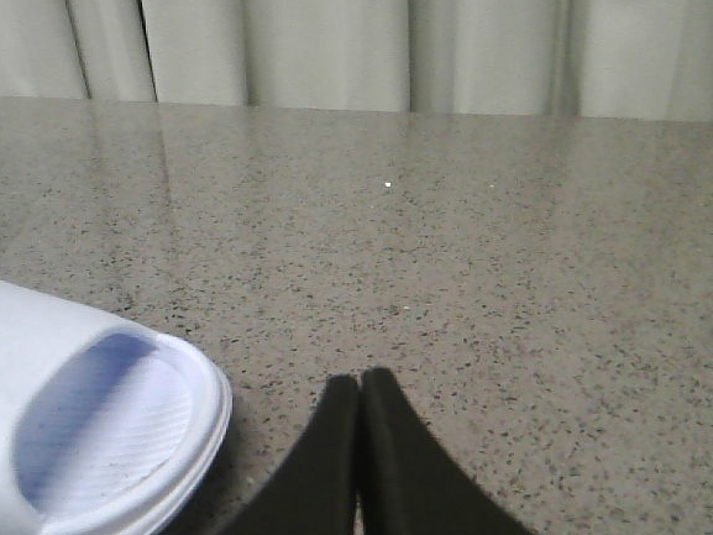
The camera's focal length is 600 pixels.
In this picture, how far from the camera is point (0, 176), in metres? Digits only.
0.438
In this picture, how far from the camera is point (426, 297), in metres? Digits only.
0.295
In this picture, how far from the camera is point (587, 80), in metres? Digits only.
0.583
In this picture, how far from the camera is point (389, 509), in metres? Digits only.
0.071
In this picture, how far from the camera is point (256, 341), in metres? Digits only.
0.264
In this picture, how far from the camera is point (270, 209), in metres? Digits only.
0.389
